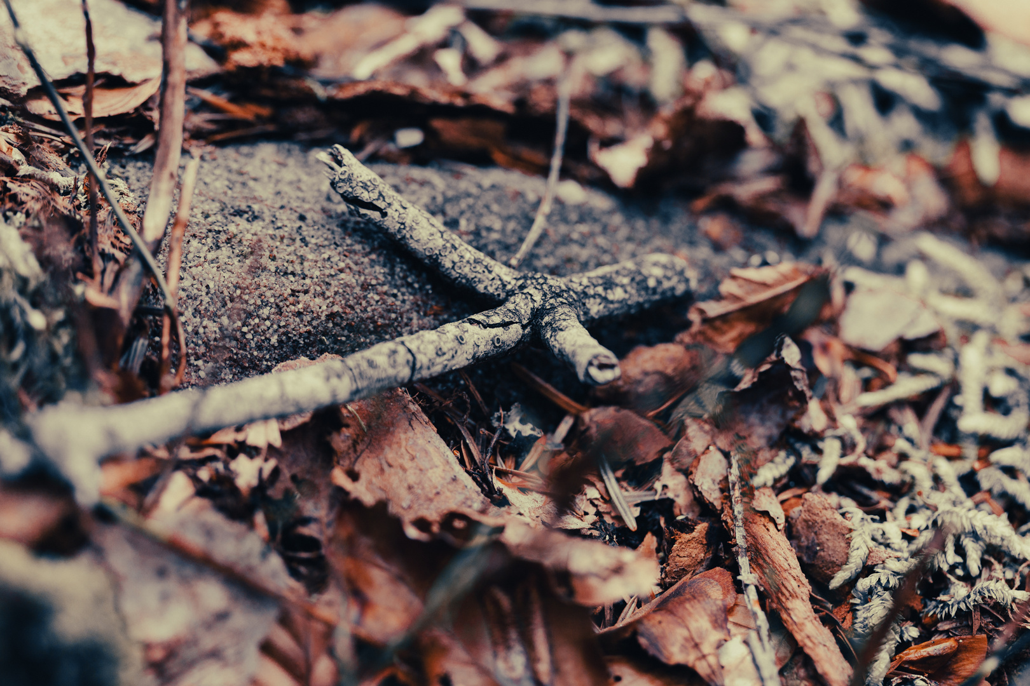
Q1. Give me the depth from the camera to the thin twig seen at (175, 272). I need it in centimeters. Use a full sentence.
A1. The distance from the camera to the thin twig seen at (175, 272) is 14.2 cm.

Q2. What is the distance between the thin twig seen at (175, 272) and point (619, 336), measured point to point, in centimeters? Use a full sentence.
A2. The direct distance between the thin twig seen at (175, 272) and point (619, 336) works out to 12.2 cm.

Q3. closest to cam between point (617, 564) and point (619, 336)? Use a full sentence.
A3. Between point (617, 564) and point (619, 336), the lens is nearest to point (617, 564).

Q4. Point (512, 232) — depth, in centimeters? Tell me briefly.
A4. Measured from the camera, point (512, 232) is 20.2 cm away.

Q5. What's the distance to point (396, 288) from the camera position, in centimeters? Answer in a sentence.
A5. The distance between the camera and point (396, 288) comes out to 17.4 cm.

